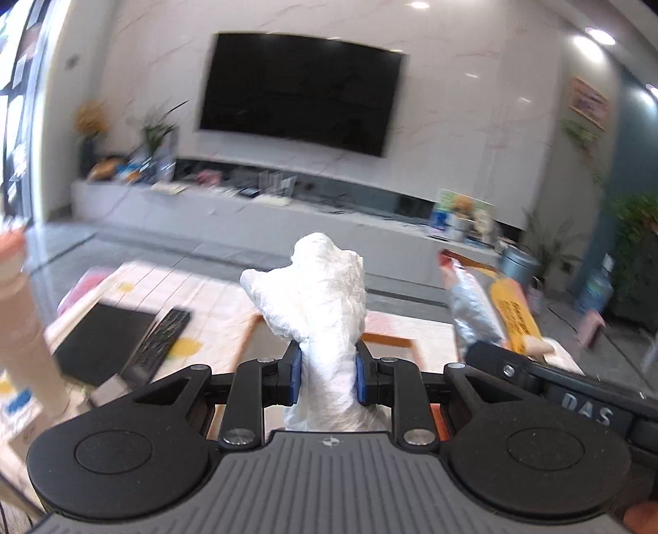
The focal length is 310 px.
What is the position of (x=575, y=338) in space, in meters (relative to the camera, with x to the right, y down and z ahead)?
(1.650, 0.430, 1.569)

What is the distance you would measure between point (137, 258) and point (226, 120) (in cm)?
95.1

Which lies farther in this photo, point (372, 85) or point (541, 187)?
point (541, 187)

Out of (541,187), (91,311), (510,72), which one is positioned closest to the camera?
(91,311)

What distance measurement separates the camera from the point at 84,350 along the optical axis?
0.330 metres

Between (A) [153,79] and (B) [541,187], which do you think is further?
(B) [541,187]

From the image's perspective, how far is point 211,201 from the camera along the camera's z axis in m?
1.674

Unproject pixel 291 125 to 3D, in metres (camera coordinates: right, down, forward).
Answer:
(-0.230, -0.854, 1.618)

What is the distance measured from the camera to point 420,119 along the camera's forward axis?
165.0 cm

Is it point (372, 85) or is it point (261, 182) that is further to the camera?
point (261, 182)

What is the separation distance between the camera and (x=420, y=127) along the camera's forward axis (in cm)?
167.0

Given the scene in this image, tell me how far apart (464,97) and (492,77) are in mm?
280

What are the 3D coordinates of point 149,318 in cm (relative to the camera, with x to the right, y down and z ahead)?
(-29.7, 7.2, 43.9)

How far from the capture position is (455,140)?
1687 mm

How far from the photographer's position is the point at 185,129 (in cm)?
170.6

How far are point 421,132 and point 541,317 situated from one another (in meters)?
1.469

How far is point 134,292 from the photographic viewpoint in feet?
1.653

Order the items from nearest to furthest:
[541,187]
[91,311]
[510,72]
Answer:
1. [91,311]
2. [510,72]
3. [541,187]

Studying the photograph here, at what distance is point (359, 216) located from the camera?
1.806 meters

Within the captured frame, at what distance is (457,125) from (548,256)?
3.567 feet

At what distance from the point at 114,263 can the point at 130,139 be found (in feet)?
3.423

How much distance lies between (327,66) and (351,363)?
5.922 ft

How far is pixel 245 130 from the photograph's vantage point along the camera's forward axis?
5.363 feet
